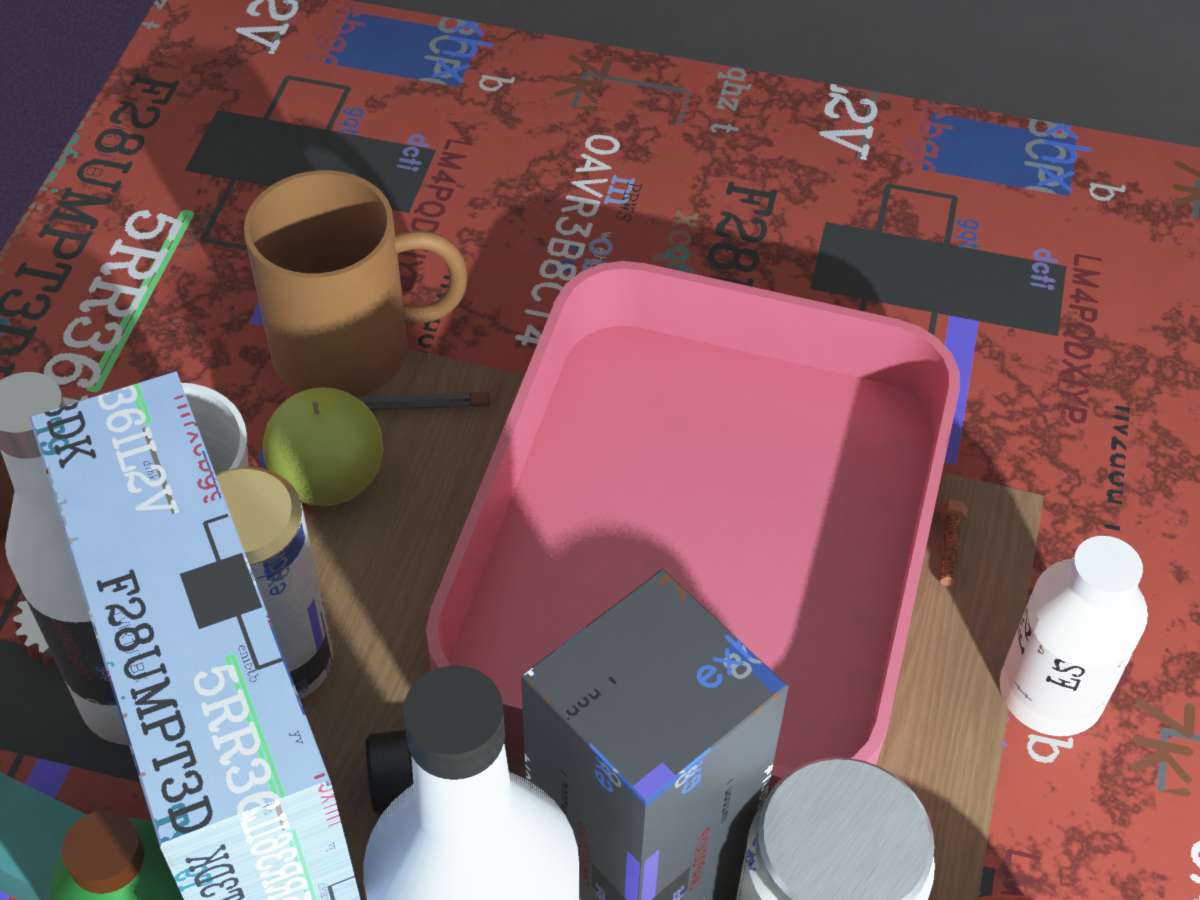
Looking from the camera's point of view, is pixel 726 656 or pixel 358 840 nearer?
pixel 726 656

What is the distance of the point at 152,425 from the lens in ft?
2.033

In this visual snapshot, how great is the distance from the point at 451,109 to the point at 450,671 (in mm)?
654

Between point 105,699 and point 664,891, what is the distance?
28.4cm

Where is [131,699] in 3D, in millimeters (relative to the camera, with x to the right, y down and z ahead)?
(-148, 79, 555)

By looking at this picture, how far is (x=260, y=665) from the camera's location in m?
0.563

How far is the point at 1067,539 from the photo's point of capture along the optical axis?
36.53 inches

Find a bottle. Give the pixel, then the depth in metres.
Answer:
[112,861], 0.694 metres

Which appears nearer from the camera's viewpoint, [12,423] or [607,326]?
[12,423]

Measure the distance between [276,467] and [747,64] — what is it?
44.1 centimetres

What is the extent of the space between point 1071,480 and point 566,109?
401mm

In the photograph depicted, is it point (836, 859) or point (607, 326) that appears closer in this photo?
point (836, 859)

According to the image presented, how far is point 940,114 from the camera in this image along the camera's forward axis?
112.2cm

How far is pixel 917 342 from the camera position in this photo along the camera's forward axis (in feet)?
3.108

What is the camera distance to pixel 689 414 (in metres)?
0.970

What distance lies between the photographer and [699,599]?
2.948 ft

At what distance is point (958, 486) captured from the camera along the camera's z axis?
0.947 meters

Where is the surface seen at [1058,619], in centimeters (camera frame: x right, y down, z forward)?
(20.8, 7.7, 79.7)

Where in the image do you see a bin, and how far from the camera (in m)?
[712,491], 0.939 m
